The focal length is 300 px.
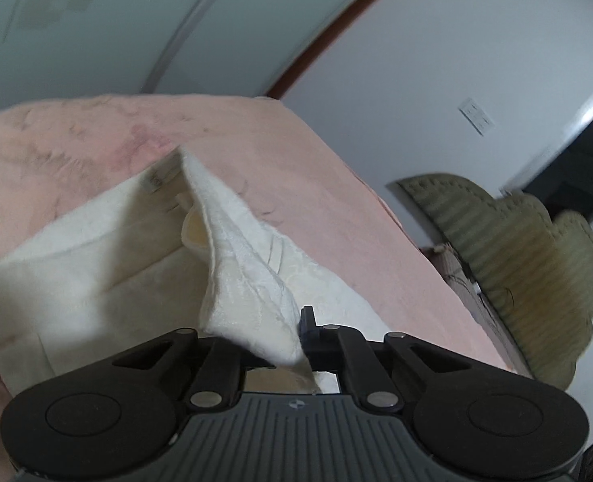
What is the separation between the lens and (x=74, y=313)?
12.6 cm

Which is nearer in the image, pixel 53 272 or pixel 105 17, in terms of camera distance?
pixel 53 272

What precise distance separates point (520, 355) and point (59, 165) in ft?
6.998

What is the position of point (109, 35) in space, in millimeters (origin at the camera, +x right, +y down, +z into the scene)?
(-385, -425, 420)

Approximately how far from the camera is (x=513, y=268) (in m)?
1.290

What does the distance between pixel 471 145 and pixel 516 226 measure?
47.1 cm

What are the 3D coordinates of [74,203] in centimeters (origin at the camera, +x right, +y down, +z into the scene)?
(-15.3, -2.6, 16.4)

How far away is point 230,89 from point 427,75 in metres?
0.911

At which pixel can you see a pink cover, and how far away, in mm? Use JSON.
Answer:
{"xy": [307, 197], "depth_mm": 461}

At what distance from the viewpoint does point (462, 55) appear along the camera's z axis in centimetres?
107.1

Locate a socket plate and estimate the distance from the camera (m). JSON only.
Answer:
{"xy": [477, 116], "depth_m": 1.163}

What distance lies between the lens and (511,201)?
3.940 ft

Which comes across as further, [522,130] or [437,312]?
[522,130]

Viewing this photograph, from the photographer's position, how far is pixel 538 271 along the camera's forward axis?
123.6 centimetres

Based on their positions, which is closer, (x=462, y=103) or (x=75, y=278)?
(x=75, y=278)

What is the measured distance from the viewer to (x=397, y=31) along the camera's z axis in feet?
3.719

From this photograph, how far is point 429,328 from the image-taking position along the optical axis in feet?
1.668

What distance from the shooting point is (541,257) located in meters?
1.210

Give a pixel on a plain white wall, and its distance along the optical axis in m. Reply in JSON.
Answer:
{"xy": [440, 52], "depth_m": 1.105}

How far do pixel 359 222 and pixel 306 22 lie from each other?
1004 millimetres
